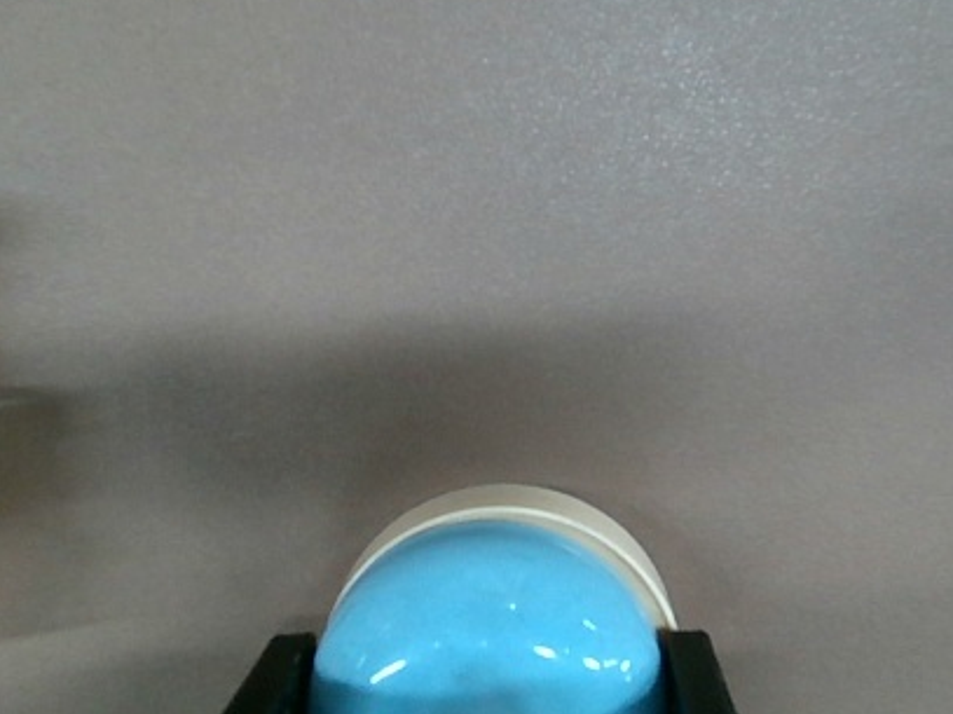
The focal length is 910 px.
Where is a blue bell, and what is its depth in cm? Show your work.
Location: (490, 691)
Edges: (311, 686), (664, 698)
Size in pixels = sqrt((664 - 311)^2 + (698 - 686)^2) = 353 px
Real size ≈ 5.3 cm
Distance = focal length * real size / size in pixels = 910 * 5.3 / 353 = 13.7 cm
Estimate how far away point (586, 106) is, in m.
0.153
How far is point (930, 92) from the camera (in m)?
0.154
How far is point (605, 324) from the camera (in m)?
0.157
